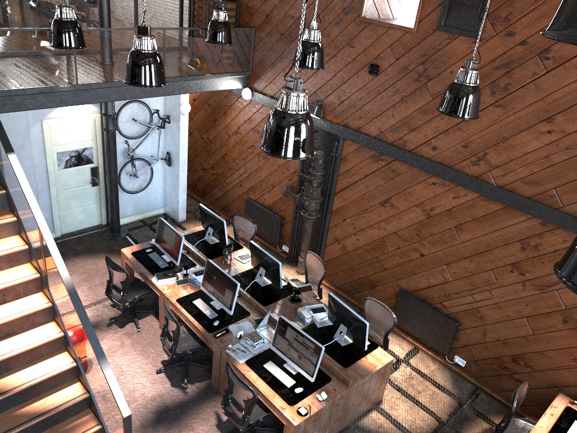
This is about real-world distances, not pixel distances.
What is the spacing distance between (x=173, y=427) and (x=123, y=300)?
6.52ft

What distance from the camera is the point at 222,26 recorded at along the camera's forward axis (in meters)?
7.67

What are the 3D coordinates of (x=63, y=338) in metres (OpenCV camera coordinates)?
(-2.39, 1.30, 5.33)

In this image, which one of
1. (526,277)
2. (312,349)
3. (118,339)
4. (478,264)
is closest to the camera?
(312,349)

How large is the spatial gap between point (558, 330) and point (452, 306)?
4.61 feet

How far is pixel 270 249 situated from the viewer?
978cm

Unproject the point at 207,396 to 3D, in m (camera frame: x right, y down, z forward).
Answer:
(-1.04, 2.32, 6.45)

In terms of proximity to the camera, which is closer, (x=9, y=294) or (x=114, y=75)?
(x=9, y=294)

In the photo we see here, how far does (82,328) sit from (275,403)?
222 centimetres

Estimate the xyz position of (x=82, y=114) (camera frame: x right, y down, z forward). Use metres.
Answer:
(-3.59, -1.77, 8.70)

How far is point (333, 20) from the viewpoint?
7407mm

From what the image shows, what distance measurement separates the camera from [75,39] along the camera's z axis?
6.22 m

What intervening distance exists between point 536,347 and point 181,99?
6.95 meters

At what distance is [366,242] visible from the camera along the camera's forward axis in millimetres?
8040

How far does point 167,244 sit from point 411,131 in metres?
3.99

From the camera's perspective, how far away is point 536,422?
6.63 metres

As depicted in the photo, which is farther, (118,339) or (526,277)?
(118,339)

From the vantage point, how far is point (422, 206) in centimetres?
711

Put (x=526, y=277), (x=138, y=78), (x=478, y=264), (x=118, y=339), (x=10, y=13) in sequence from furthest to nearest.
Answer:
(x=10, y=13) → (x=118, y=339) → (x=478, y=264) → (x=526, y=277) → (x=138, y=78)

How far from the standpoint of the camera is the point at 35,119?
26.9 feet

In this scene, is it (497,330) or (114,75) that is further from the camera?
(114,75)

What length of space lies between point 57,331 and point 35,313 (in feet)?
0.97

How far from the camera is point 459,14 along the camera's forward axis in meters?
6.06
